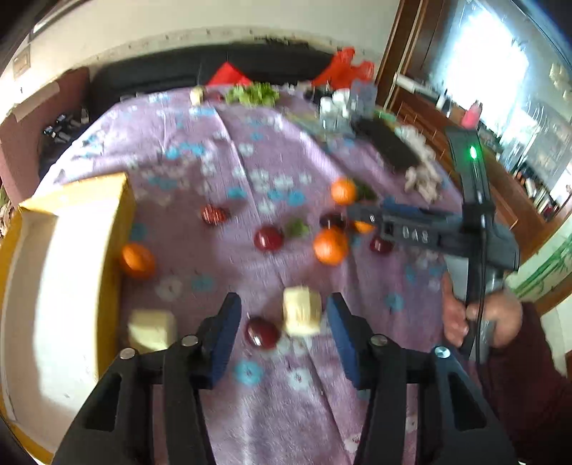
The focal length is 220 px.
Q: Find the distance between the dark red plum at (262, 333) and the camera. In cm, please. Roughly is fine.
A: The dark red plum at (262, 333) has a depth from the camera of 15 cm.
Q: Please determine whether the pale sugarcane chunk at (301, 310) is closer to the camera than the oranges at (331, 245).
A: Yes
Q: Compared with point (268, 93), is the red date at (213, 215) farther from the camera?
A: No
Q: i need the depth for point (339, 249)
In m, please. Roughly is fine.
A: The camera sees point (339, 249) at a depth of 0.20 m.
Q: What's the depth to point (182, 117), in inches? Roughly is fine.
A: The depth of point (182, 117) is 15 in.
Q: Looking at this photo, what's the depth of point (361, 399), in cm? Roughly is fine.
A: Point (361, 399) sits 14 cm from the camera.
